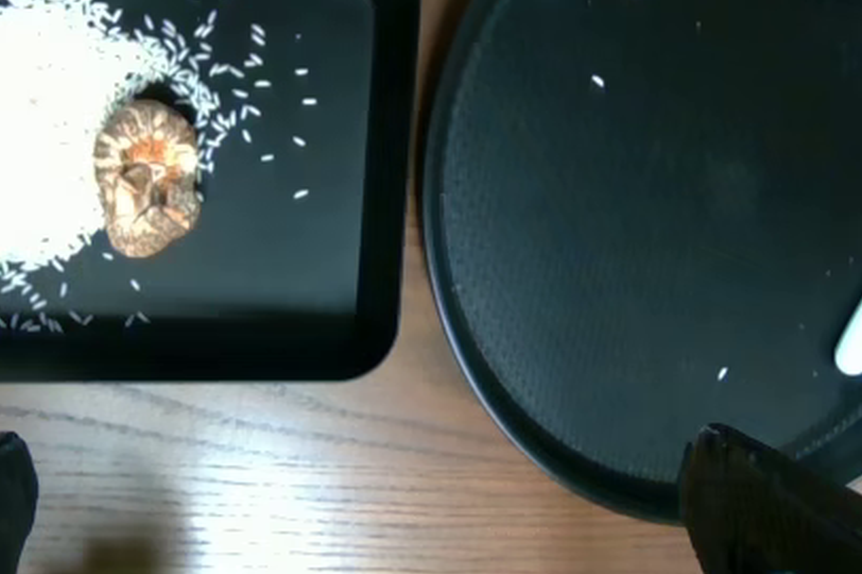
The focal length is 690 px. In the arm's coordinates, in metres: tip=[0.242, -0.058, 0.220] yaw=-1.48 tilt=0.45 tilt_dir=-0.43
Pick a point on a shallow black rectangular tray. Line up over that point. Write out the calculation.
Shallow black rectangular tray: at (272, 292)
Spot straight below the gripper: (242, 260)
Error right in the image ≈ 0.014 m
Error up in the image ≈ -0.014 m
Image right, in the arm's axes = (cos(yaw), sin(yaw)) = (cos(-1.48), sin(-1.48)) = (0.091, -0.996)
Image up, in the arm's axes = (-sin(yaw), cos(yaw)) = (0.996, 0.091)
Move = error right × image right + error up × image up = 0.014 × (0.091, -0.996) + (-0.014) × (0.996, 0.091) = (-0.013, -0.015) m
Goal = tip + move = (0.242, -0.058) + (-0.013, -0.015) = (0.229, -0.073) m
Length of the move = √((-0.013)² + (-0.015)²) = 0.01985 m
Lined up already (within 0.02 m)? 0.01985 < 0.02, so yes
